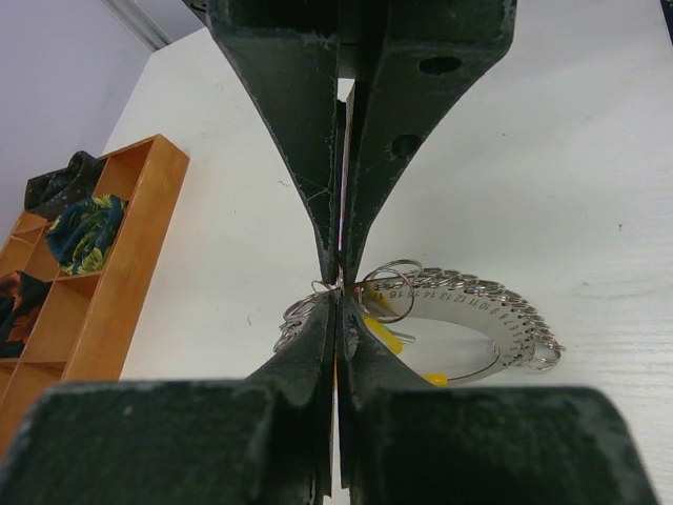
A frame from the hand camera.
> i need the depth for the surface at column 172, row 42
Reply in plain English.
From where the picture was taken, the surface at column 172, row 42 is about 762 mm away.
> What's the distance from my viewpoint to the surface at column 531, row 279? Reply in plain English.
The depth at the surface at column 531, row 279 is 243 mm.
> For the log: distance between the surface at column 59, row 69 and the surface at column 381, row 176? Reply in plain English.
A straight line from the surface at column 59, row 69 to the surface at column 381, row 176 would be 711 mm long.
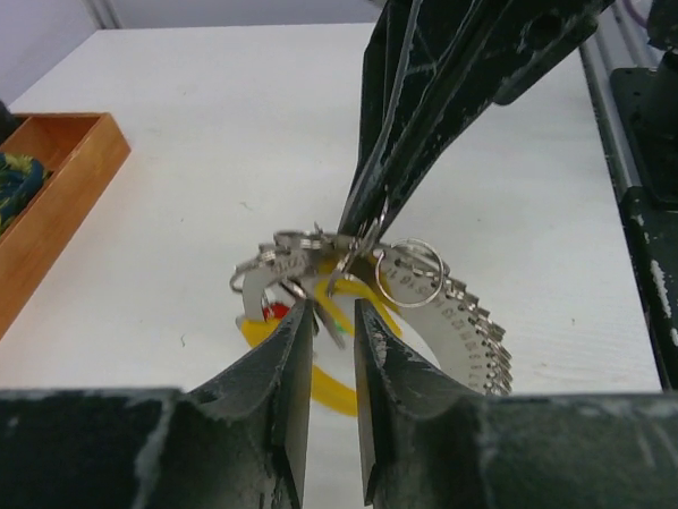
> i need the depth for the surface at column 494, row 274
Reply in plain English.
From where the picture was taken, the surface at column 494, row 274 is about 319 mm away.
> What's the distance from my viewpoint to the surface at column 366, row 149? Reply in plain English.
The depth at the surface at column 366, row 149 is 157 mm.
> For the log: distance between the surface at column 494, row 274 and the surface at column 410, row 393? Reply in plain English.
A straight line from the surface at column 494, row 274 to the surface at column 410, row 393 would be 264 mm long.
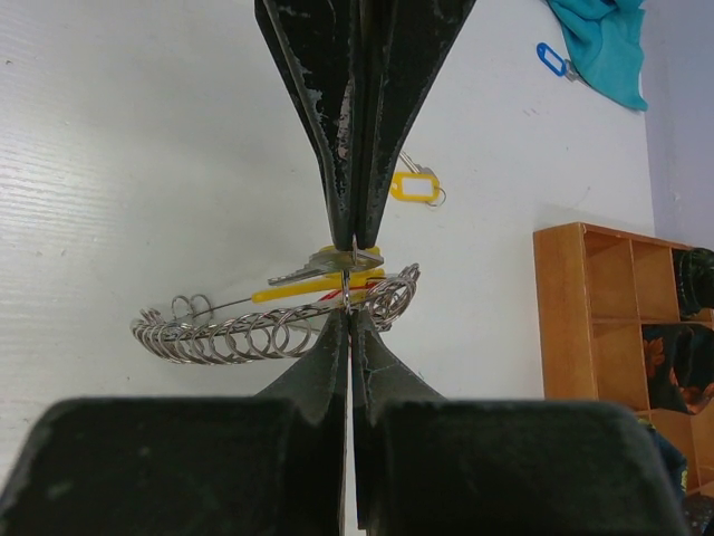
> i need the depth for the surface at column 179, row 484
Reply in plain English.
From where the picture was taken, the surface at column 179, row 484 is about 30 mm away.
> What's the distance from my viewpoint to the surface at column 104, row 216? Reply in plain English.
The depth at the surface at column 104, row 216 is 232 mm.
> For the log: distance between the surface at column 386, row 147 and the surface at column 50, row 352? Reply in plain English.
A straight line from the surface at column 386, row 147 to the surface at column 50, row 352 would be 203 mm long.
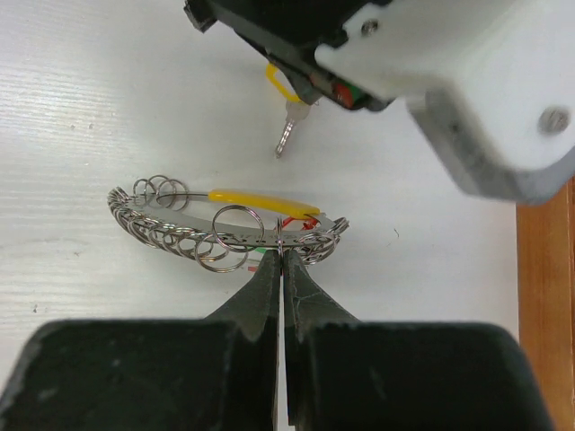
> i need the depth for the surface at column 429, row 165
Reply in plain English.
From where the picture was taken, the surface at column 429, row 165 is about 312 mm away.
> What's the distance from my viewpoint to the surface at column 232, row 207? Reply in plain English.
The depth at the surface at column 232, row 207 is 244 mm.
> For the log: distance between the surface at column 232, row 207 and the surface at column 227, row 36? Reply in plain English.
A straight line from the surface at column 232, row 207 to the surface at column 227, row 36 would be 125 mm long.
